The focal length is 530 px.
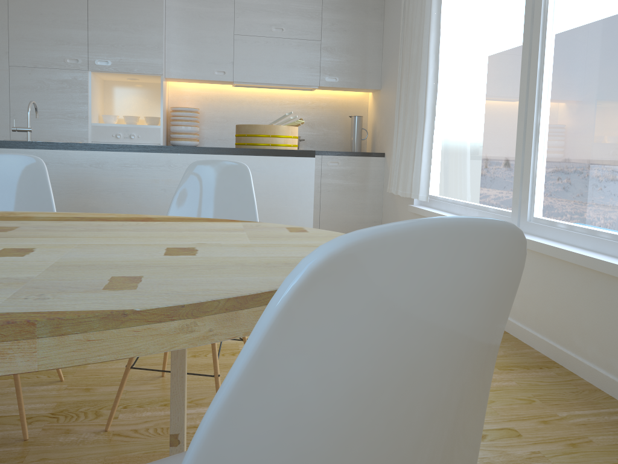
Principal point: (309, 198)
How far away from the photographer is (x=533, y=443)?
70.1 inches

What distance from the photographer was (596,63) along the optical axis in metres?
2.41

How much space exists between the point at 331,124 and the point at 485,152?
2.31 m

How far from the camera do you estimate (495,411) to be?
6.55ft

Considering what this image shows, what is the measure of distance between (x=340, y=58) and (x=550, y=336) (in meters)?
3.26

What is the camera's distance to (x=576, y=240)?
2.48 m

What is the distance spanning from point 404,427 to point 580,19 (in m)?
2.61

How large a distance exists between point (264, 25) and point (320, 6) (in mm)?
556

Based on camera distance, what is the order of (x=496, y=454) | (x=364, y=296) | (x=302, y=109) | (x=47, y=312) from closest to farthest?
(x=364, y=296), (x=47, y=312), (x=496, y=454), (x=302, y=109)

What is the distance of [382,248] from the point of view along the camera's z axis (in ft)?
1.20

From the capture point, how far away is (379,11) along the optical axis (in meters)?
5.03

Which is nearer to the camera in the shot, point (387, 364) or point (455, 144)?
point (387, 364)

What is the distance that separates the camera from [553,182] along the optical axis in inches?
106

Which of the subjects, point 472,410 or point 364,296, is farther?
point 472,410

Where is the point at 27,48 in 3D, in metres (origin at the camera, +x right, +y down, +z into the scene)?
(-2.28, -1.21, 4.32)

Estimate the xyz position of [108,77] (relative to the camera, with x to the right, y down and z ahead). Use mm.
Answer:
(-1791, -1079, 4782)

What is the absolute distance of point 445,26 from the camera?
13.0 ft

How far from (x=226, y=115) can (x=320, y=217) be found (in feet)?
4.54

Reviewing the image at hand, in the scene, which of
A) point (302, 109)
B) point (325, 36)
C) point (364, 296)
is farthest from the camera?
point (302, 109)

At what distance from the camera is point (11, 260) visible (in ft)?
3.26

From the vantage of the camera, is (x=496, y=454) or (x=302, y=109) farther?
(x=302, y=109)

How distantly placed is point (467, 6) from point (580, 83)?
53.6 inches

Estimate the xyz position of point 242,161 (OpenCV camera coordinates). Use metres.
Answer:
(-0.37, -0.20, 2.94)
